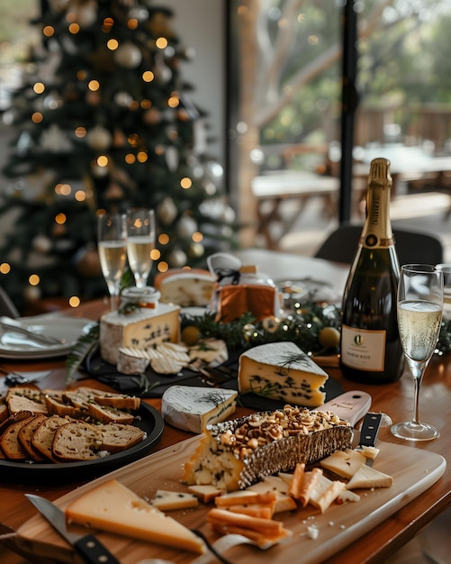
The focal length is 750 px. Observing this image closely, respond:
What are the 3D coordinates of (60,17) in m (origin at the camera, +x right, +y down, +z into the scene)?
(-0.93, -1.50, 4.22)

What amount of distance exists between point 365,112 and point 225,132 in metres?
1.28

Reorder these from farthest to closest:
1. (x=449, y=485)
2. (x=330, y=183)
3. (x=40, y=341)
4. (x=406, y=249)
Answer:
1. (x=330, y=183)
2. (x=406, y=249)
3. (x=40, y=341)
4. (x=449, y=485)

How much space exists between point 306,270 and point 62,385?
117 cm

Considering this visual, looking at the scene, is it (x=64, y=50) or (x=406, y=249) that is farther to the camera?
(x=64, y=50)

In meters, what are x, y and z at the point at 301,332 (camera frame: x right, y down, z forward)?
(0.16, 0.11, 1.61)

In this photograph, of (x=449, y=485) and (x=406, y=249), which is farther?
(x=406, y=249)

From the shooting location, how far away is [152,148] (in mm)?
4457

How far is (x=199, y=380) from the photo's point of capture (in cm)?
149

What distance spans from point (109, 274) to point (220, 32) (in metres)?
4.45

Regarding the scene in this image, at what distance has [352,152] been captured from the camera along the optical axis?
5082 mm

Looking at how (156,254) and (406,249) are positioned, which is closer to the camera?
(406,249)

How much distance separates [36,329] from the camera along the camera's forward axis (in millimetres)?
1856

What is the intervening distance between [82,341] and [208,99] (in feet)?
14.4

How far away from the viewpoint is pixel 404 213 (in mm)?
4953

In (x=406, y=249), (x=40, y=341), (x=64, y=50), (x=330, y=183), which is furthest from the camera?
(x=330, y=183)

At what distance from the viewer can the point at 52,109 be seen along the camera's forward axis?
166 inches

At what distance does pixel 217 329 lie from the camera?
165 cm

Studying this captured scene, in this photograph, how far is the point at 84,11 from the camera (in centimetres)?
411

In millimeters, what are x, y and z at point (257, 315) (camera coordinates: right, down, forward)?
(76, 80, 1756)

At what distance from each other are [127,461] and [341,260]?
1.82 metres

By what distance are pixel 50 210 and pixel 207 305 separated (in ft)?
8.59

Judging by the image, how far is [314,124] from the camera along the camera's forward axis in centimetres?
525
